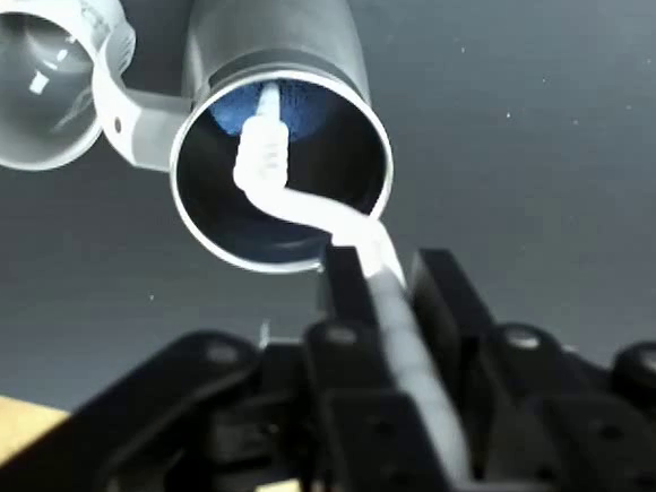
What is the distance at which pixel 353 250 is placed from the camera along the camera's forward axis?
16.5 cm

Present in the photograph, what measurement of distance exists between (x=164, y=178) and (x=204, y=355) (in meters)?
0.45

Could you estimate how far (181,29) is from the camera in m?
0.51

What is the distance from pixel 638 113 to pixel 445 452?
488 mm

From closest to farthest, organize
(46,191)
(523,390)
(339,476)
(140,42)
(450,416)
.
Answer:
(339,476)
(523,390)
(450,416)
(140,42)
(46,191)

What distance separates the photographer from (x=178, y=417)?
0.10m

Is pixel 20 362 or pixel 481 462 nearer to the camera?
pixel 481 462

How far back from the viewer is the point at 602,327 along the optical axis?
655 millimetres

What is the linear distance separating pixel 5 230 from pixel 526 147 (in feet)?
1.20

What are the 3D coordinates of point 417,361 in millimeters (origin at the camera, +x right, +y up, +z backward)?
(15, -20, -149)

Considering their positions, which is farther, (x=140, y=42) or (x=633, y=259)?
(x=633, y=259)

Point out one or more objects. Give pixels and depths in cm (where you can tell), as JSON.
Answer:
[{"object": "steel jug", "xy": [275, 9]}, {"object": "white mug", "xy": [20, 87], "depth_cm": 44.8}]

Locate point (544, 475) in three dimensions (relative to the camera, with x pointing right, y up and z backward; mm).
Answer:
(26, -28, -107)

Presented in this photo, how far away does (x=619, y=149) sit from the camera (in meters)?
0.58

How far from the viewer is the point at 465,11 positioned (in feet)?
1.72

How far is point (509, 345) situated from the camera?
131 mm

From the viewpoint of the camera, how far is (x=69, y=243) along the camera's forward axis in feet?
1.89

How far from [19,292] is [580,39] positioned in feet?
1.39
